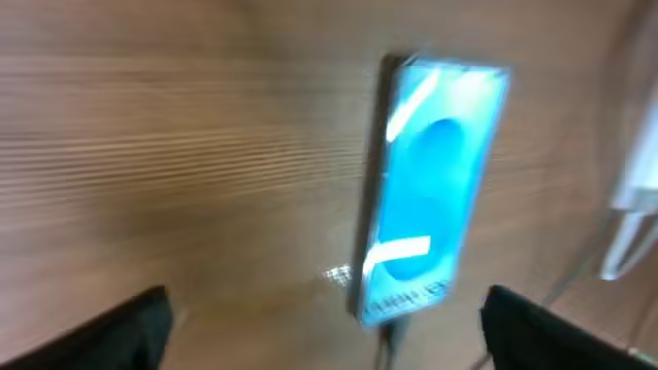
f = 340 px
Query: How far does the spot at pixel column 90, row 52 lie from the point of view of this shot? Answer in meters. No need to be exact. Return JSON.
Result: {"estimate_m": 0.09}
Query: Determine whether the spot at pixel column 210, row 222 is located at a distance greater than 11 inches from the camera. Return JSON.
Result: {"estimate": false}
